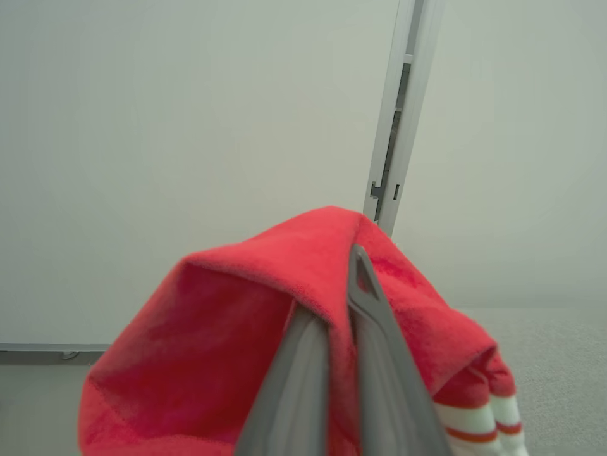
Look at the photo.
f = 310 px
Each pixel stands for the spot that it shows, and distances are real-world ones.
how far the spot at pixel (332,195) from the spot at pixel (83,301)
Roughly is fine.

58cm

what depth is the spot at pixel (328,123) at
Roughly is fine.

62cm

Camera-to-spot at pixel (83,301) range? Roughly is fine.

69cm

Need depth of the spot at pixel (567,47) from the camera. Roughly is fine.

60cm

